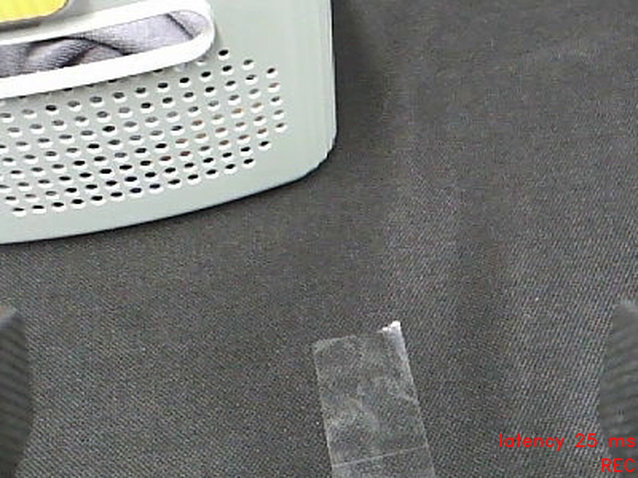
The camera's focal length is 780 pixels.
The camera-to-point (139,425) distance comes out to 38 centimetres.
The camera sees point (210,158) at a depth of 41 centimetres.
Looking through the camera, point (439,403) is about 38 centimetres away.
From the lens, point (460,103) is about 48 centimetres away.
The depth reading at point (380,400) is 38 centimetres.
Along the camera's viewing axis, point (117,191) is 42 centimetres out.
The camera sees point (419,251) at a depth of 43 centimetres.
